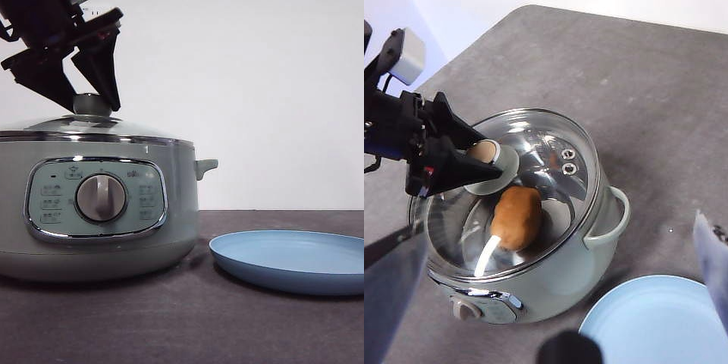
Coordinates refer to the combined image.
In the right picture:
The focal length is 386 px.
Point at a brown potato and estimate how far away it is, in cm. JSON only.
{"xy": [515, 216], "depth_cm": 47.2}
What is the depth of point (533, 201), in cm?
49.6
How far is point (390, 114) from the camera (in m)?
0.35
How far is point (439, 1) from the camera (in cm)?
136.8
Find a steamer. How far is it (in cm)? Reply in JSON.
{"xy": [540, 291], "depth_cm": 41.5}
